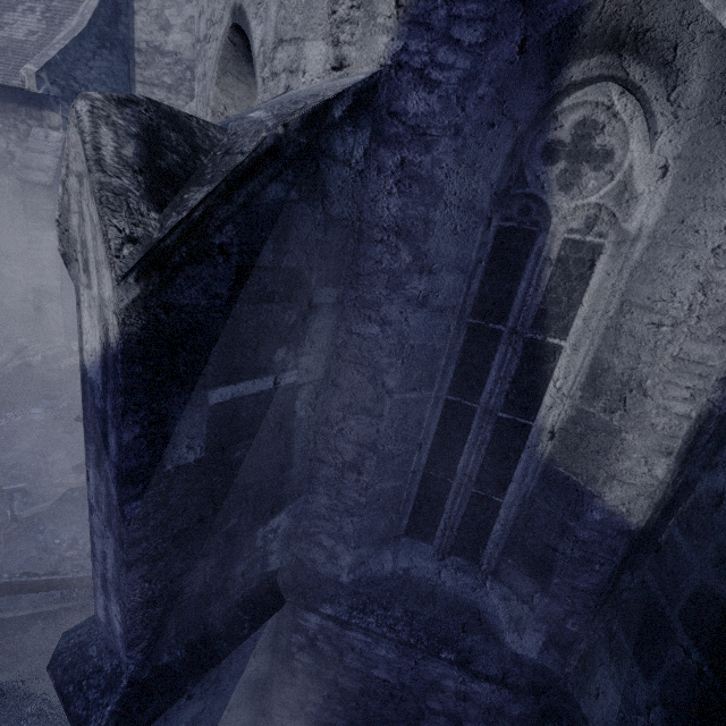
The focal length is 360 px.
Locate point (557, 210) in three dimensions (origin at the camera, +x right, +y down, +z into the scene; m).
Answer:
(1.14, -0.90, 2.13)

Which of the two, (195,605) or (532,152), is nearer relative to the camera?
(532,152)

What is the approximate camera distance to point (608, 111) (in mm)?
1951

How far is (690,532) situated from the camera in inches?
77.9

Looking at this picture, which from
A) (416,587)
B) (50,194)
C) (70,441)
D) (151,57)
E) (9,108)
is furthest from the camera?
(151,57)

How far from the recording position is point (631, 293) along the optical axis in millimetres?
2053

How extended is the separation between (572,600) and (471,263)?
2417mm

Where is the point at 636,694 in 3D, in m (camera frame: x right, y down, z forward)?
(1.54, 1.87, 2.04)

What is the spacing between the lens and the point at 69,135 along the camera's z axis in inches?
50.9

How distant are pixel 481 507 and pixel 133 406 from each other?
2.43m

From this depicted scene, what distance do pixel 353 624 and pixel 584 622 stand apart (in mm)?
1677

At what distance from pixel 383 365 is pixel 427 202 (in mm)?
1000

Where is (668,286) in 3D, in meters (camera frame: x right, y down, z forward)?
(1.62, -0.41, 1.92)

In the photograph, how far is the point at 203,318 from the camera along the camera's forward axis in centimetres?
161

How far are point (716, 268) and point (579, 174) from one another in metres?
0.84

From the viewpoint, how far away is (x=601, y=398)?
220 centimetres

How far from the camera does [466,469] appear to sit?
273 cm

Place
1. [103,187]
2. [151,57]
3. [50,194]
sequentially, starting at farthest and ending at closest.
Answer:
[151,57] → [50,194] → [103,187]

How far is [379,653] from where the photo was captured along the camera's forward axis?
9.41 ft

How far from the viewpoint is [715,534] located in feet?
6.03

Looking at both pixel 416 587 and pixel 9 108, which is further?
pixel 9 108

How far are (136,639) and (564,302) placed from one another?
315 cm

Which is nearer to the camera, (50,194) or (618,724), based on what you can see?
(618,724)
